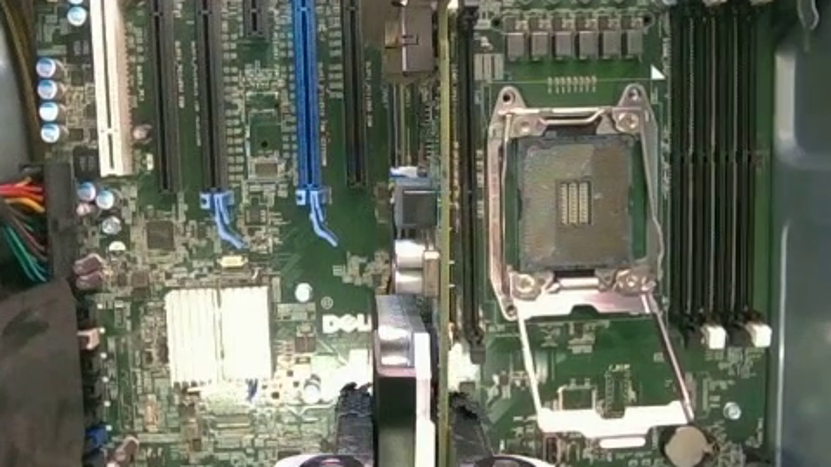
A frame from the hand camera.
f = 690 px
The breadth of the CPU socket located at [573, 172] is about 76 mm.
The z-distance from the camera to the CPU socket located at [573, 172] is 304 mm.
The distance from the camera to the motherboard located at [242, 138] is 300 mm.
